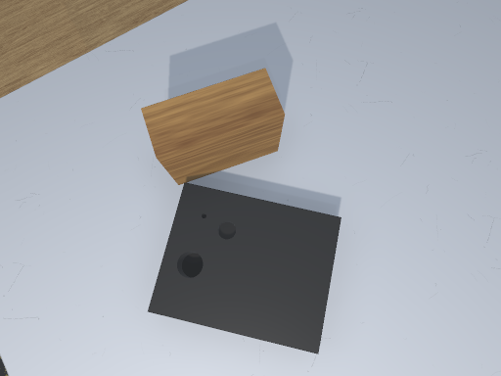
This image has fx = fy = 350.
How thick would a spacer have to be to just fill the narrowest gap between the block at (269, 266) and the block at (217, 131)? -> About 0.6cm
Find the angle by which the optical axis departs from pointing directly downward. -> About 14°
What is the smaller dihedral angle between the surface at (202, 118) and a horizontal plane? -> About 0°
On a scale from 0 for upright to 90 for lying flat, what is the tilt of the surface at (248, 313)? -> About 90°
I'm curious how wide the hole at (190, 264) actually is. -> About 2.1cm
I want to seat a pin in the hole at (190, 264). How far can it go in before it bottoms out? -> About 2.0cm
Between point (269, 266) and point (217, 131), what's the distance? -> About 11.4cm
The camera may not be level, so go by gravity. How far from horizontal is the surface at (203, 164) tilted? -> About 90°
